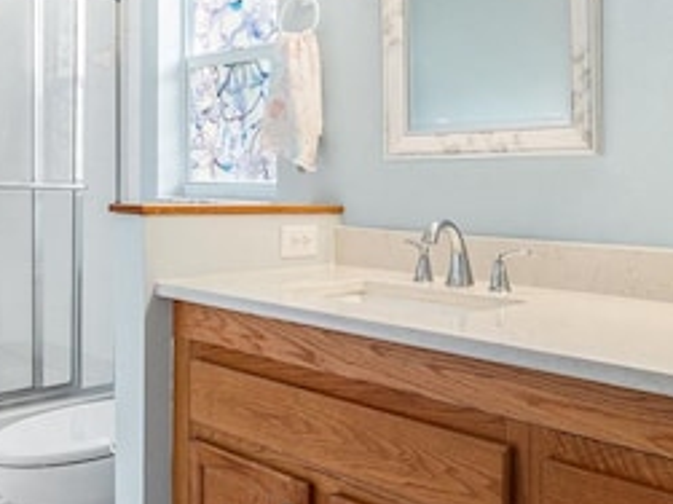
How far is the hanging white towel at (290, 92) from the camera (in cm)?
201.8
